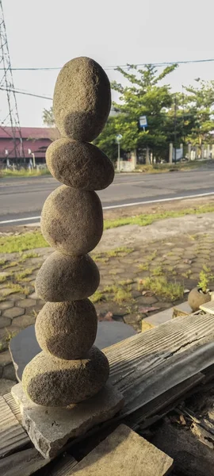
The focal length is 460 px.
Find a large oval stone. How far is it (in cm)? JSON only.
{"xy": [64, 378], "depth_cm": 80.3}
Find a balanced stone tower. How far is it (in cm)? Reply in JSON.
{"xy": [72, 243], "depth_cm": 77.6}
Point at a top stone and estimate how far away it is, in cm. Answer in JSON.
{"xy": [82, 99], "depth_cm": 73.6}
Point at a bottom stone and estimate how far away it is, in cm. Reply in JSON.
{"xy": [65, 419], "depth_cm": 78.2}
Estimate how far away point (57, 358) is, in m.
0.828
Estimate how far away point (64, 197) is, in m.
0.767
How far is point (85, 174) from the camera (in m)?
0.745
